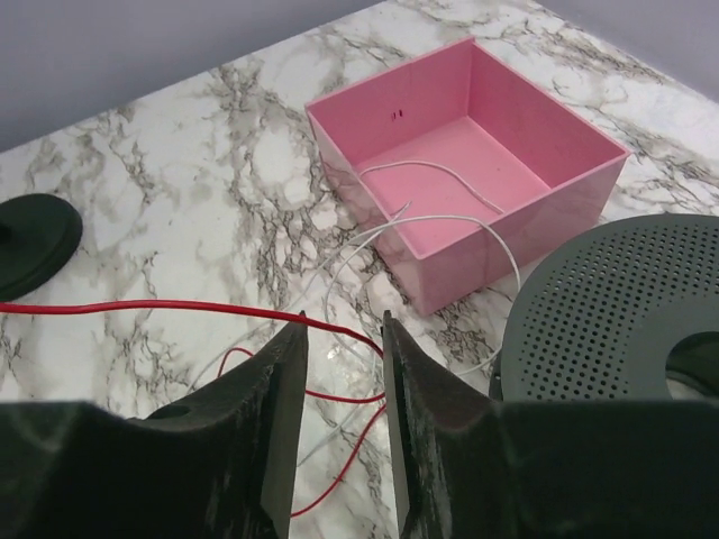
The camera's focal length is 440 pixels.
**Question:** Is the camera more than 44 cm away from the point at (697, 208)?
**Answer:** No.

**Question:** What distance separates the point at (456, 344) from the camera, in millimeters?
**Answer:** 289 mm from the camera.

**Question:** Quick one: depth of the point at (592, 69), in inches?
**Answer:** I'd estimate 16.8 in.

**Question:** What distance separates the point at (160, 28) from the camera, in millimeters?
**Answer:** Close to 498 mm.

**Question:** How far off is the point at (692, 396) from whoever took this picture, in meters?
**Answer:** Roughly 0.248 m from the viewpoint.

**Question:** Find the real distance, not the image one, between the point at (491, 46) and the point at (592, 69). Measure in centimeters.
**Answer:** The distance is about 10.6 cm.

